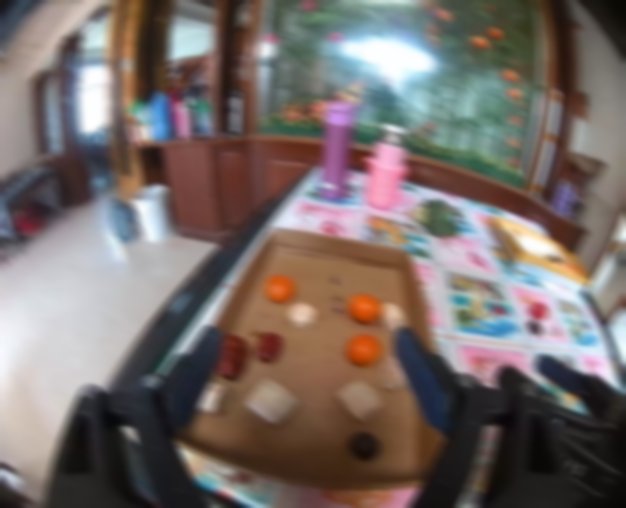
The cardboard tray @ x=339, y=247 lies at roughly 35 cm from the camera.
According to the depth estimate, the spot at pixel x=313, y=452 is 15 cm from the camera.
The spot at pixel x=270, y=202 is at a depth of 51 cm.
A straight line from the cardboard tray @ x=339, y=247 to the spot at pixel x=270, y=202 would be 23 cm long.
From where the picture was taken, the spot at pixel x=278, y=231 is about 36 cm away.
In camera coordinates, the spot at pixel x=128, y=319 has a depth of 105 cm.
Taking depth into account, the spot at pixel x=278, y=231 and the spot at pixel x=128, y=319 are 125 cm apart.
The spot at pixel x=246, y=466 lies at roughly 14 cm from the camera.
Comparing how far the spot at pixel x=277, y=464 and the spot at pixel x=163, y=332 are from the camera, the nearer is the spot at pixel x=277, y=464.
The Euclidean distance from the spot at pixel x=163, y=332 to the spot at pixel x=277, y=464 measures 18 cm.
